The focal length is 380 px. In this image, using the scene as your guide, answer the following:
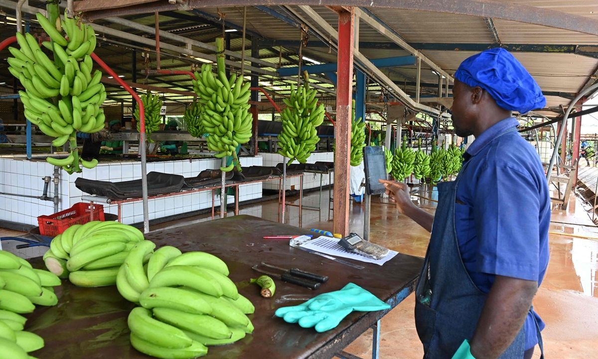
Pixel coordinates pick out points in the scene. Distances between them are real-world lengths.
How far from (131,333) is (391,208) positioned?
8539 mm

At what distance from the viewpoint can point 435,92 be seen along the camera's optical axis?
13.6 m

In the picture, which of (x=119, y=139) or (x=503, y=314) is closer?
(x=503, y=314)

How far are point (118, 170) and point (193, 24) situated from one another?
5.01 m

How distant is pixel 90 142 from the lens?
7.21 metres

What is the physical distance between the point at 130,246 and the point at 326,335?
901 millimetres

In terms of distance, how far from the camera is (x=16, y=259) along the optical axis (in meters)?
1.32

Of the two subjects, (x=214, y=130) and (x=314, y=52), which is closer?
(x=214, y=130)

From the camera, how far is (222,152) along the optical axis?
12.5 ft

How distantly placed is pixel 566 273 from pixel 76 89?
589cm

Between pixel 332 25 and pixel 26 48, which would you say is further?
pixel 332 25

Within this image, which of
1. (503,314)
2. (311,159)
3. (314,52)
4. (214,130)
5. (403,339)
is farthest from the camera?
(311,159)

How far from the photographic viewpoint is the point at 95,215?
13.4ft

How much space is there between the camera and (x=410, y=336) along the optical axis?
10.8ft

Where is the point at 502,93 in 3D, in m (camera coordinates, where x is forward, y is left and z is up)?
(1.30, -0.70, 0.29)

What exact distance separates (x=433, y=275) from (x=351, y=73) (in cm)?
195

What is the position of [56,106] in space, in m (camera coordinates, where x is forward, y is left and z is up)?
(2.56, 1.64, 0.49)

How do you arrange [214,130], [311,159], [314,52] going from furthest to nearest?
[311,159] → [314,52] → [214,130]

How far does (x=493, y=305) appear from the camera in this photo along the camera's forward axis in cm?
118

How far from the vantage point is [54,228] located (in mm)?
3959

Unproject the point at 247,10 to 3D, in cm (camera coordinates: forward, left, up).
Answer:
(680, 92, 305)

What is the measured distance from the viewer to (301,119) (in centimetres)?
519

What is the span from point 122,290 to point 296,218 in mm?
6398
